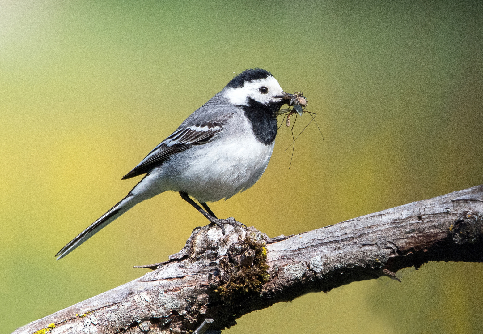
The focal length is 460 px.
Camera-to-crane fly seen at (296, 110) range?
Answer: I'd say 11.0 inches.
I want to know how far the crane fly seen at (296, 110) is from the surface at (231, 160).
Answer: Around 2.3 inches.
Find the distance between the white wagtail bird and the camera.
Answer: Roughly 10.2 inches.
How far does the surface at (298, 241) sit from the white wagtail bird seen at (208, 151)?
Answer: Roughly 3.1 inches.
Looking at this photo, what's the depth of the surface at (298, 241)?
Answer: Roughly 8.4 inches.
